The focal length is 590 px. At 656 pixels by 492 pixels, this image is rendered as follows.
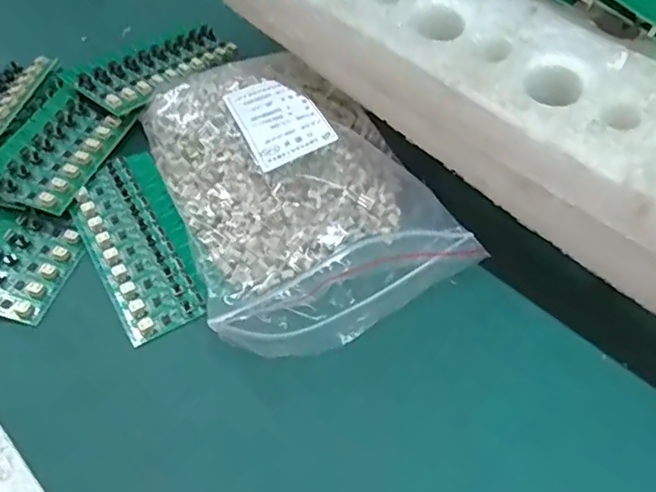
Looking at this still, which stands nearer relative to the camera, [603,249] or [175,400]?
[603,249]

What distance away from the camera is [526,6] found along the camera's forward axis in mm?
312

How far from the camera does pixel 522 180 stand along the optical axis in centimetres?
29.5

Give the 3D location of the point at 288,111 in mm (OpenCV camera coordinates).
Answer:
(-26, -86, 384)

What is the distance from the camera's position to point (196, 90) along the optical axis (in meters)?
0.417

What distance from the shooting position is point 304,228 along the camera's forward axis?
374 millimetres

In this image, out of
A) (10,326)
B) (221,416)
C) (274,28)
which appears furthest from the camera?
(274,28)

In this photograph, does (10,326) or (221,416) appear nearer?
(221,416)

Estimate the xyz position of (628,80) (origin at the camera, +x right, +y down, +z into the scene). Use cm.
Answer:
(13.9, -7.6, 27.7)

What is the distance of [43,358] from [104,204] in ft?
0.350

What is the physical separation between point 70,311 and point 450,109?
24.2cm

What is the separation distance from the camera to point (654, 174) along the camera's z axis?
0.803 feet

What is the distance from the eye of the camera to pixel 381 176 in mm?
399

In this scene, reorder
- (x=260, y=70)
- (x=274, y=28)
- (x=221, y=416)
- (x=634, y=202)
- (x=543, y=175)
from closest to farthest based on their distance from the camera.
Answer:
(x=634, y=202) → (x=543, y=175) → (x=221, y=416) → (x=274, y=28) → (x=260, y=70)

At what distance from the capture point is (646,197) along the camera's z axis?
0.802 ft

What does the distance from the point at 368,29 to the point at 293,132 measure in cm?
8.5

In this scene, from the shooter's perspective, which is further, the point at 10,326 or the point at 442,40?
the point at 10,326

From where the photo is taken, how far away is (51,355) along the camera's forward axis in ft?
1.092

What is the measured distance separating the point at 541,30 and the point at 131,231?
26.2cm

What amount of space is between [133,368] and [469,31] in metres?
0.253

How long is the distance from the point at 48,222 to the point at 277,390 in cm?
19.3

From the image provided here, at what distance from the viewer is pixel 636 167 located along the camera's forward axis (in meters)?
0.247

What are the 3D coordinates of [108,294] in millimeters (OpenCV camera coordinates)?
(-128, 29, 344)
